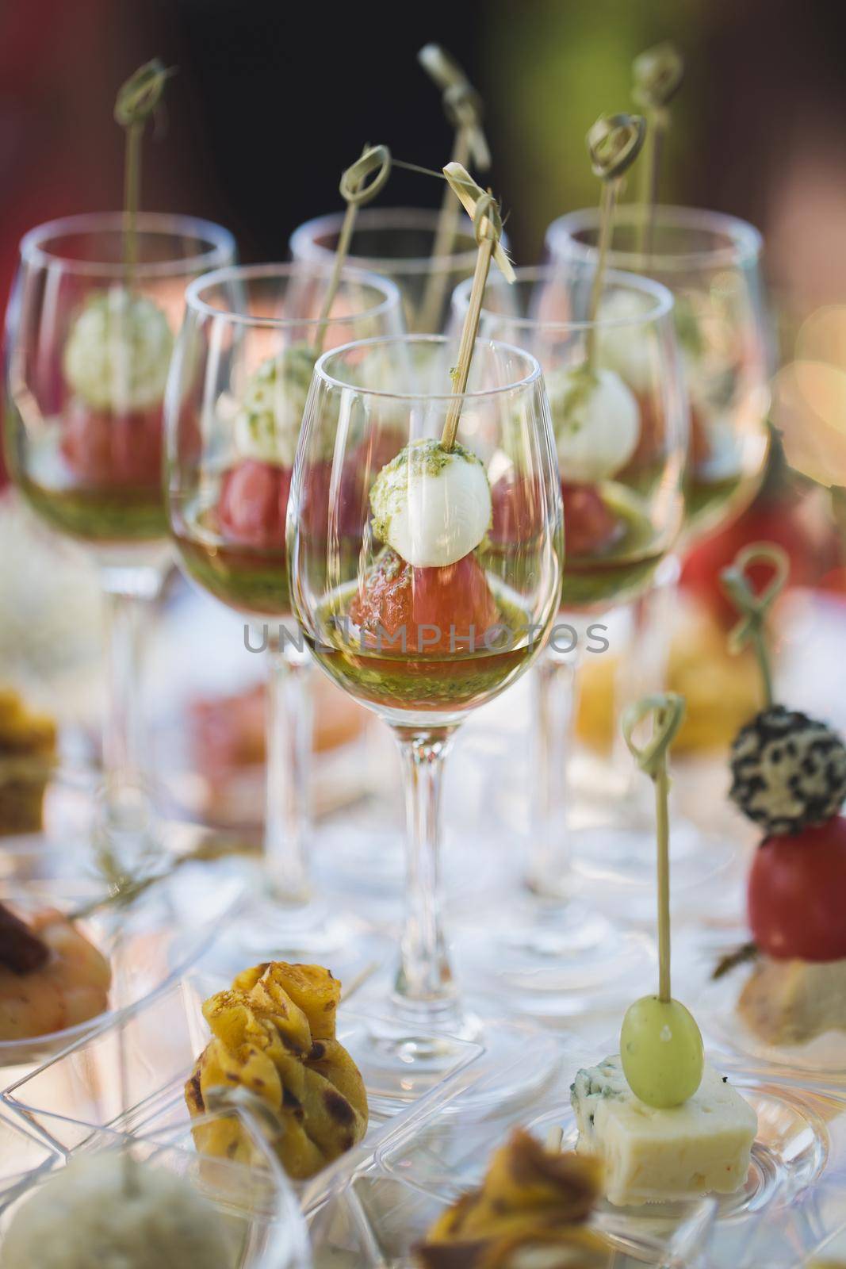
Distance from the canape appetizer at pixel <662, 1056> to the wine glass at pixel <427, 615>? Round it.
Approximately 9 centimetres.
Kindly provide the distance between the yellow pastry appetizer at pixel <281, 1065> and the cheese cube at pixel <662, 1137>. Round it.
Approximately 7 centimetres.
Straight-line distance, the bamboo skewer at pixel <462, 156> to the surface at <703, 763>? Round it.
Approximately 18 centimetres.
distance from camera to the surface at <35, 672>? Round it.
Approximately 68 centimetres.
